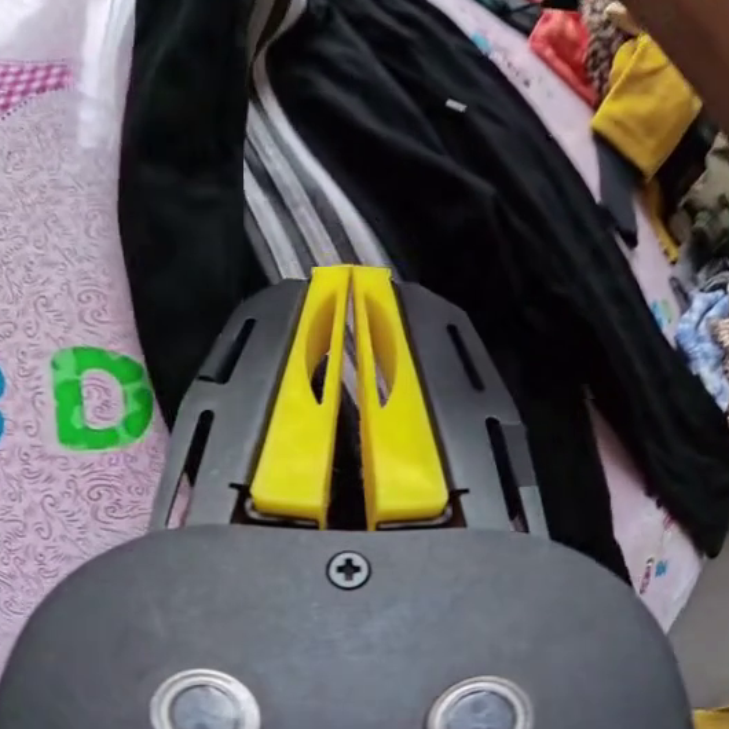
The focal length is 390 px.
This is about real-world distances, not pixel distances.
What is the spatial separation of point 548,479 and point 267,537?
0.22m

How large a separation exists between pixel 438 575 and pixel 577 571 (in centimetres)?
2.3

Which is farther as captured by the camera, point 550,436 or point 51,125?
point 550,436

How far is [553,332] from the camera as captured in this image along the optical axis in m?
0.24

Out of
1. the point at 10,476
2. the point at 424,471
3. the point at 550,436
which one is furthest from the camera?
the point at 550,436

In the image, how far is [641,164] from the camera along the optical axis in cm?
46.4

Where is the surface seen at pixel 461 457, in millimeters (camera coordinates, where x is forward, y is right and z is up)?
(75, 19, -18)

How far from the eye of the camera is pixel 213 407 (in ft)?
0.26

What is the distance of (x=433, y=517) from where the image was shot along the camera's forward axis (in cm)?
7.0

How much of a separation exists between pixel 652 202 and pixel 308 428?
744 millimetres

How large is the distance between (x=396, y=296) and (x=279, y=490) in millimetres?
62

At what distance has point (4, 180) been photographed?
10.7 cm

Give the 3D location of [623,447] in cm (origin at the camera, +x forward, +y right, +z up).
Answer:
(31.0, 23.2, -8.5)

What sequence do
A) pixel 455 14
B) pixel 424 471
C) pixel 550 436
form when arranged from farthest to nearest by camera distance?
pixel 455 14 > pixel 550 436 > pixel 424 471

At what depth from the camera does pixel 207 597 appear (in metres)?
0.05

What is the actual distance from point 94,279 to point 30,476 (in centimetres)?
7.8

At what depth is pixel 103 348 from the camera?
0.12m

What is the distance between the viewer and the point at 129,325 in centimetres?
13.2

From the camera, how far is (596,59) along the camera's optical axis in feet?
1.56

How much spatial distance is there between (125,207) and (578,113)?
65.8 centimetres

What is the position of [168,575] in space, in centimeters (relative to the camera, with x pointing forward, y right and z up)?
(5.0, -2.8, -3.3)

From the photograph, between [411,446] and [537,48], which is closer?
[411,446]

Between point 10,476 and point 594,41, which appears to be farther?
point 594,41
